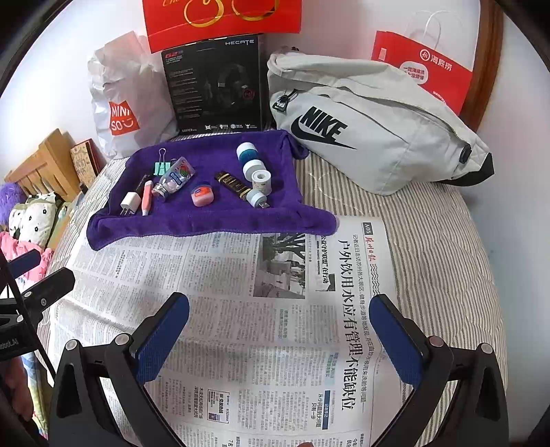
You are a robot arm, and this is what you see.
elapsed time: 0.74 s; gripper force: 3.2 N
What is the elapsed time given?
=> 0.74 s
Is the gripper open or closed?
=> The gripper is open, with a wide gap between its jaws.
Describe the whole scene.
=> Several small items lie on a purple cloth on a table partly covered with newspaper. Behind them are a black box with headphones pictured on it, a light-coloured Nike bag and some red and white shopping bags. Black gripper parts reach in from the lower edges of the photo.
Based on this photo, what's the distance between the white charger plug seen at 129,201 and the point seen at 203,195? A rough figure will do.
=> approximately 0.14 meters
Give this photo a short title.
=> Small items on a purple cloth
